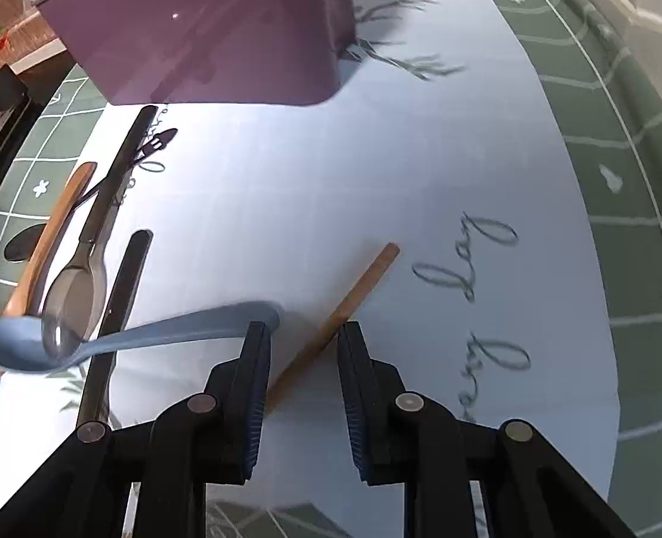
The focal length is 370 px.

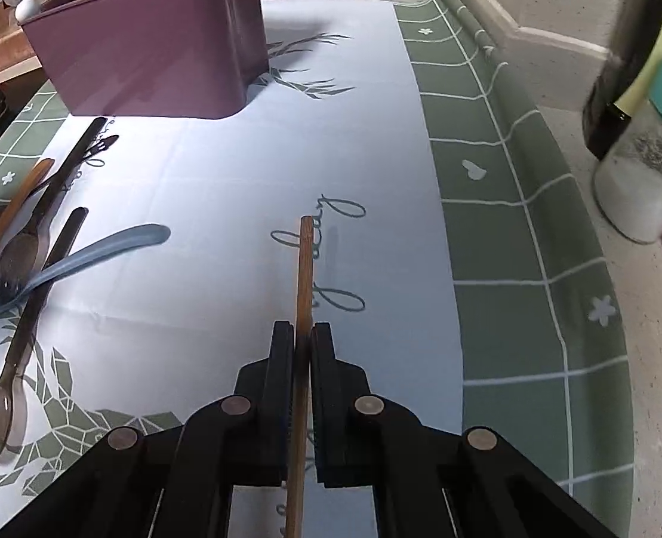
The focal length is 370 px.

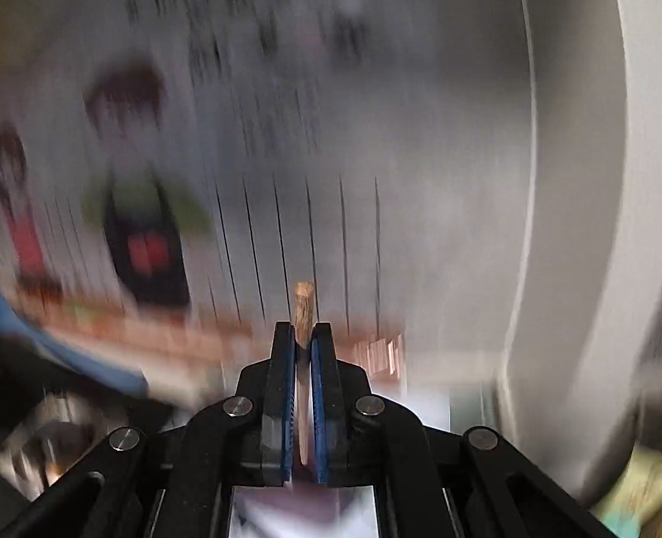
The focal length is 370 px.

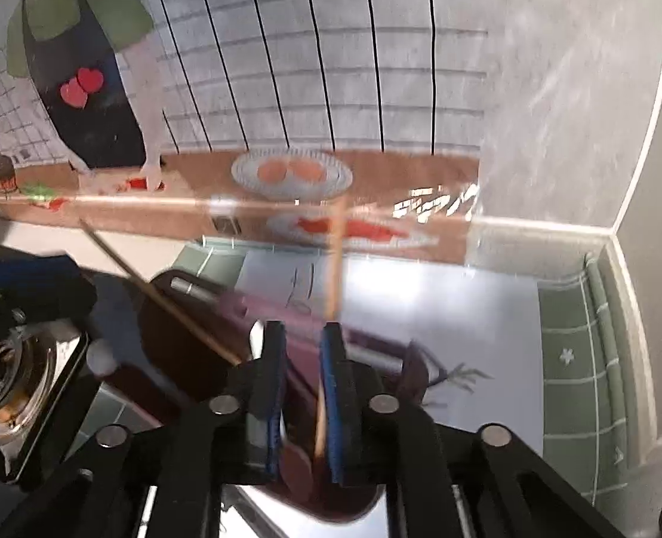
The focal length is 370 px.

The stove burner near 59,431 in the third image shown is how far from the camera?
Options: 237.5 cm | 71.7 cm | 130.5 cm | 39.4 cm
39.4 cm
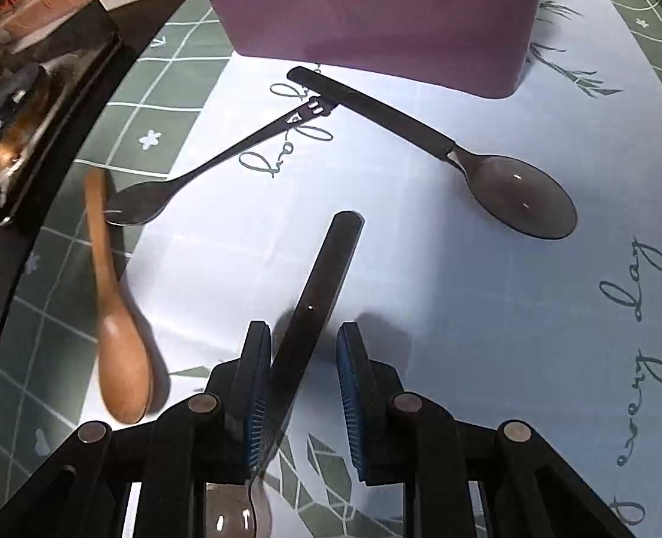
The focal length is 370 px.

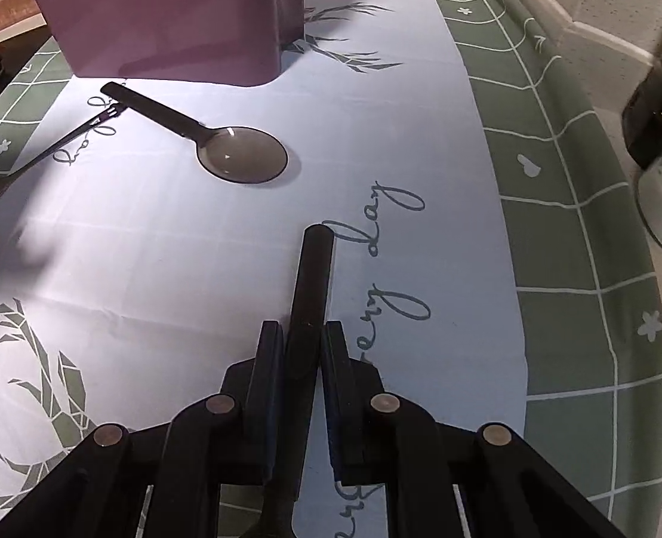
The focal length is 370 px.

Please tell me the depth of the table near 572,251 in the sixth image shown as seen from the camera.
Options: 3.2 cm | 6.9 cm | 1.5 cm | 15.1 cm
15.1 cm
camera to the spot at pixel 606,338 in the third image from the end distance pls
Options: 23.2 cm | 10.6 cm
23.2 cm
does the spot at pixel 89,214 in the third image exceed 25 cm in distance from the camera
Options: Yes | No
Yes
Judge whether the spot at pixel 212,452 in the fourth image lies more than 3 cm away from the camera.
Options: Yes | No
Yes
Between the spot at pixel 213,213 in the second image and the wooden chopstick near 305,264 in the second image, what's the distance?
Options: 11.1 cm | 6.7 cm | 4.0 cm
6.7 cm
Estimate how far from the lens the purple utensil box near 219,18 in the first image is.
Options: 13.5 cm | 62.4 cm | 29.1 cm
13.5 cm
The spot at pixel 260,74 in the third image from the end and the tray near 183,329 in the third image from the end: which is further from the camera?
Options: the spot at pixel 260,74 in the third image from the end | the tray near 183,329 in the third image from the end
the spot at pixel 260,74 in the third image from the end
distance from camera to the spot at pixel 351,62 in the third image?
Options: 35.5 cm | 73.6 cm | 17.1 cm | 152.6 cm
35.5 cm
